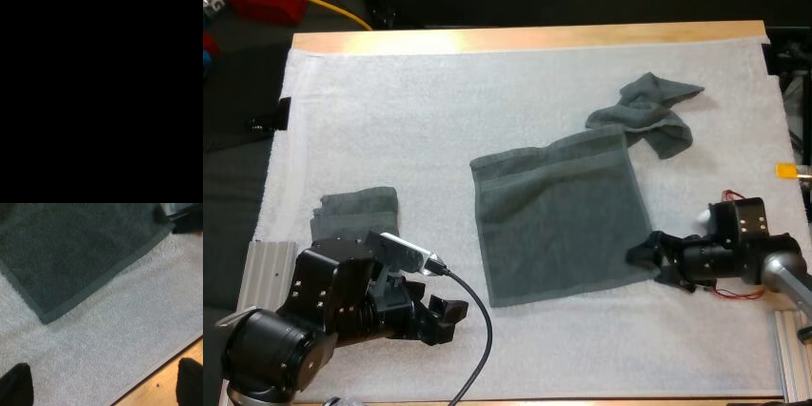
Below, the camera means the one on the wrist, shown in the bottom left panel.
(1) the depth at the spread towel at column 68, row 249, in cm?
Solution: Approximately 37 cm
(2) What's the distance to the spot at pixel column 196, row 341 from the camera position, in cm?
Solution: Approximately 43 cm
(3) Distance of the spot at pixel column 88, row 392 from the lens, in cm?
Solution: Approximately 35 cm
(4) How far back from the lens is the spot at pixel column 52, row 304, in cm?
Solution: Approximately 35 cm
(5) how far is the spot at pixel column 51, row 267 from the spread towel at column 68, row 249 in real life
Report lengths in cm.
Solution: Approximately 4 cm
(6) Need depth of the spot at pixel column 91, row 237 from the camera. Report lengths in cm.
Solution: Approximately 39 cm
(7) The spot at pixel column 16, row 341 is how far from the camera, in cm?
Solution: Approximately 32 cm
(8) please estimate depth for the spot at pixel column 51, row 267
Report lengths in cm.
Solution: Approximately 36 cm
